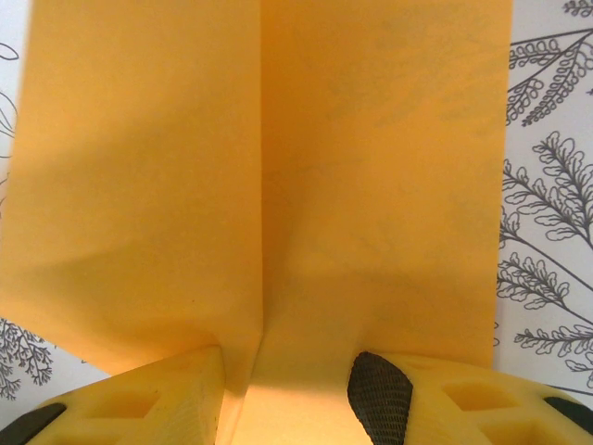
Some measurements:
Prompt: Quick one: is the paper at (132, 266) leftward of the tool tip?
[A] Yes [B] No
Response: A

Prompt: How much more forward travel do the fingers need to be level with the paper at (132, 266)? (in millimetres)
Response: 9 mm

